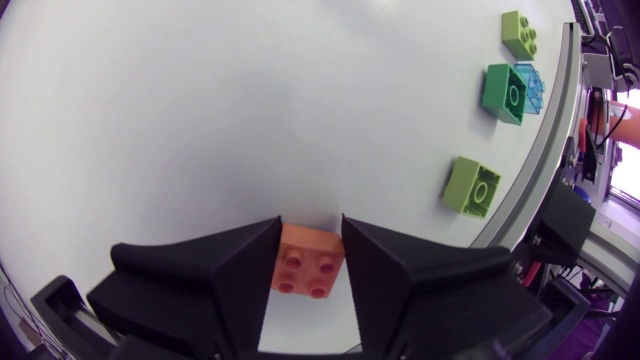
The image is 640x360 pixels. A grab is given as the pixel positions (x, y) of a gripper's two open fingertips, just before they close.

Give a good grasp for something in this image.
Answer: [[452, 216], [476, 152]]

